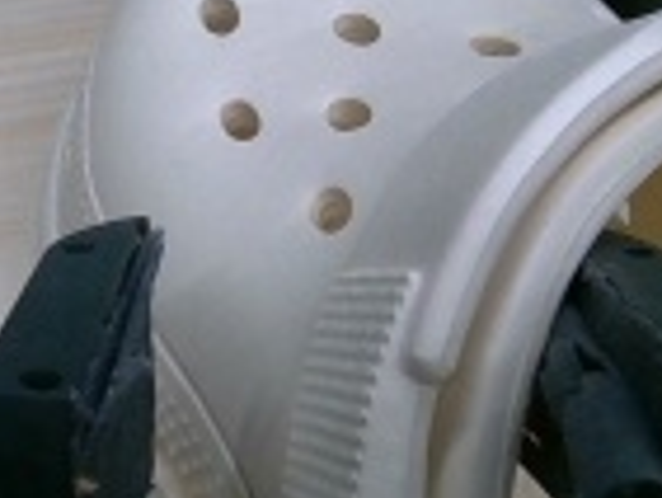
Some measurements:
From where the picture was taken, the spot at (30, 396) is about 71 millimeters away.
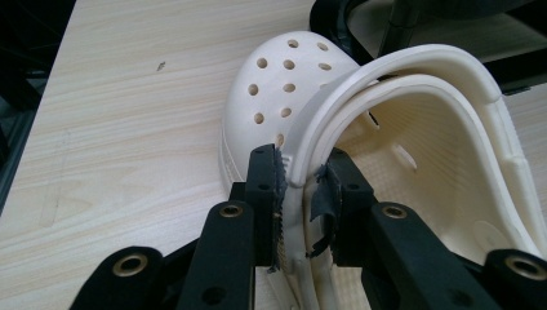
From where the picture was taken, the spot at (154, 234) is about 176 millimeters away.
